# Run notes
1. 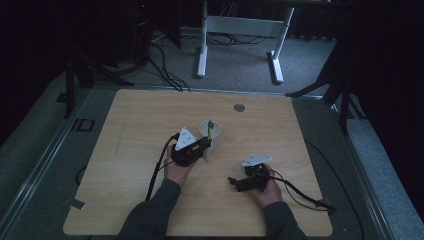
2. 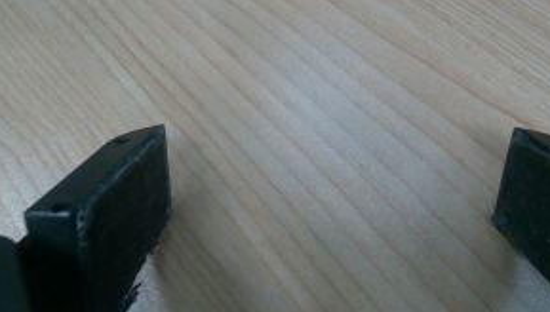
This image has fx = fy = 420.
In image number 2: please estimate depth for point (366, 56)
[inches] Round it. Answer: 5
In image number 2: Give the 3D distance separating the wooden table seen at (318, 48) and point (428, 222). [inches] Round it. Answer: 2
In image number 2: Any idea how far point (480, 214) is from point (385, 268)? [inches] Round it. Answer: 1
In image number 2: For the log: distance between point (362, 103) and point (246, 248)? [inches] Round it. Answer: 2
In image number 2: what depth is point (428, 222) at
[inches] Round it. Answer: 4
